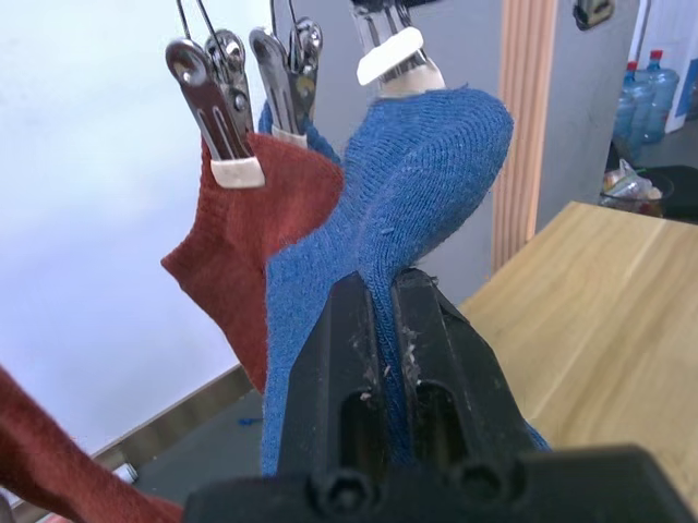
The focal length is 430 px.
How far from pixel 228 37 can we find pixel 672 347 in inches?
15.87

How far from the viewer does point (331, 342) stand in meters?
0.07

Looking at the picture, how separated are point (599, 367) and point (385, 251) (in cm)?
32.7

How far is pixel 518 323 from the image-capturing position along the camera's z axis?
0.40 metres

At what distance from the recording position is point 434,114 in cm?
11.5

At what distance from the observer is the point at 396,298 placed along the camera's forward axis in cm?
8.5

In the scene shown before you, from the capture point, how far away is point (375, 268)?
0.313 feet

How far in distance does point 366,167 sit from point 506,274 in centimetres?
38.4

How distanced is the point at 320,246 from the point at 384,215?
0.105ft

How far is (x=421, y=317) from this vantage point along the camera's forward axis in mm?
77

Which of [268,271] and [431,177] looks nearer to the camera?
[431,177]

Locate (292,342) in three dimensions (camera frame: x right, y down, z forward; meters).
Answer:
(-0.016, 0.023, 0.116)

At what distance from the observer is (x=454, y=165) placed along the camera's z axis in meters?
0.10

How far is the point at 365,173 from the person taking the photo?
10.8cm

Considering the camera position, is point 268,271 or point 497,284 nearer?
point 268,271

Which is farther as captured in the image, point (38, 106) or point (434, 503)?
point (38, 106)

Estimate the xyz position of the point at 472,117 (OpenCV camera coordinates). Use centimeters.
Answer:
(3.0, -3.5, 10.8)
